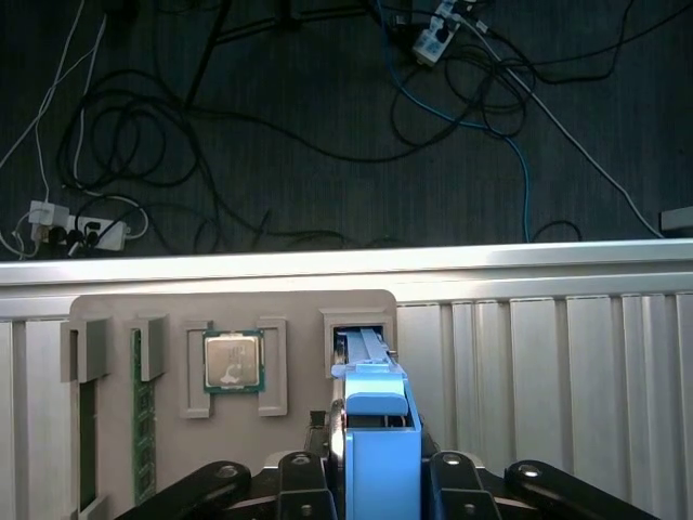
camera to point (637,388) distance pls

About 28.6 centimeters.

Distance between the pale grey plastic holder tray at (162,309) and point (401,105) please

About 96.7 centimeters.

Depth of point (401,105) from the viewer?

About 109.4 centimeters.

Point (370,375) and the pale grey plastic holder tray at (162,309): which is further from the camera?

The pale grey plastic holder tray at (162,309).

